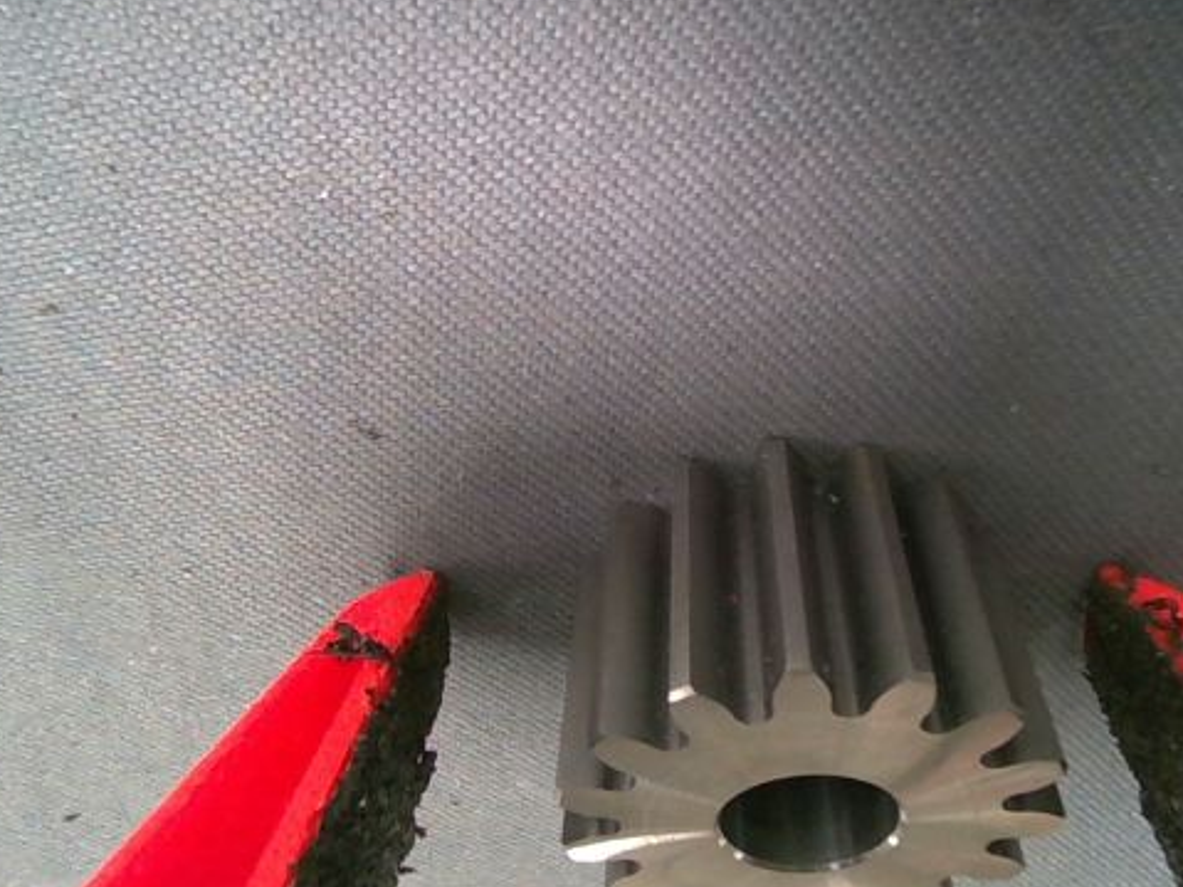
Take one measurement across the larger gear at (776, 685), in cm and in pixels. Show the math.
Actual size ≈ 3.9 cm
Edge pixels: (573, 664), (1044, 713)
Apparent size = √((1044 − 573)² + (713 − 664)²) = 474 px
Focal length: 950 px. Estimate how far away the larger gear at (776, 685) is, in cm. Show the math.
Distance from the camera = focal length × actual size / apparent size = 950 × 3.9 / 474 = 7.8 cm
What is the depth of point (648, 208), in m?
0.073
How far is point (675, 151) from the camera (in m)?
0.070
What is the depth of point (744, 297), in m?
0.077
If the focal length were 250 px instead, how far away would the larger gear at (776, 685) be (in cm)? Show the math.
Distance from the camera = focal length × actual size / apparent size = 250 × 3.9 / 474 = 2.1 cm
